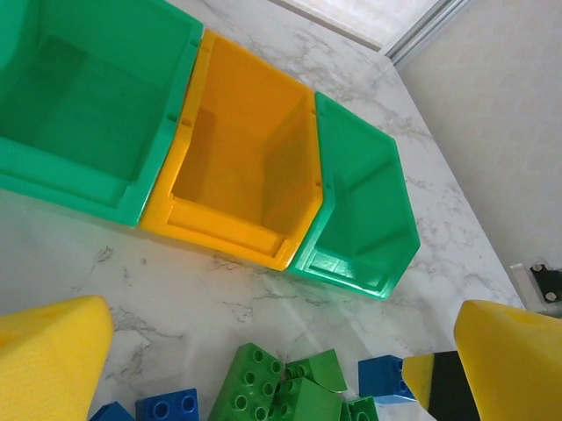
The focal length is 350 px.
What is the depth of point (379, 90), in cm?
66.2
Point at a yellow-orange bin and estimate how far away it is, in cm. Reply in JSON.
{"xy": [237, 192], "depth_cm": 32.9}
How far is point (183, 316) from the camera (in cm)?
24.9
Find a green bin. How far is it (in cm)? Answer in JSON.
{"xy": [97, 70], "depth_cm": 30.2}
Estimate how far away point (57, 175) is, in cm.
20.6
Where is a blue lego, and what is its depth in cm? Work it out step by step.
Position in the image: (381, 381)
Endpoints: (380, 357), (388, 403)
Size in the image = sqrt((388 - 380)^2 + (403 - 357)^2) = 47 px
True size: about 4.0 cm
Depth = focal length * true size / size in the image = 350 * 4.0 / 47 = 29.8 cm
